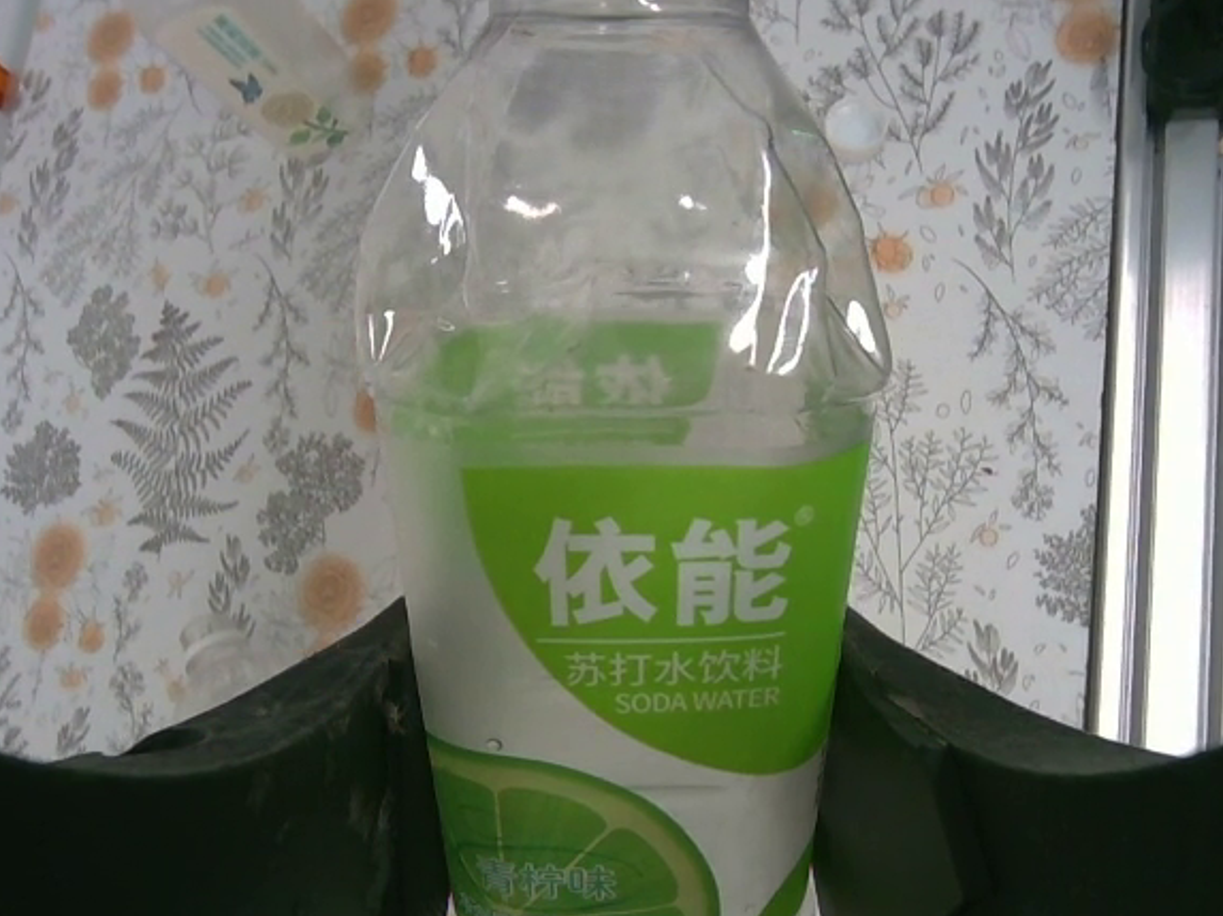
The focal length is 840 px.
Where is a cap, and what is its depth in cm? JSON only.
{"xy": [865, 118], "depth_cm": 43.0}
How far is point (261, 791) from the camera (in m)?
0.061
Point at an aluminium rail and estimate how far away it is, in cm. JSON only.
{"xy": [1209, 393], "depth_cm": 37.1}
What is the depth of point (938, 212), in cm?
41.3
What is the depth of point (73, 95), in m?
0.576
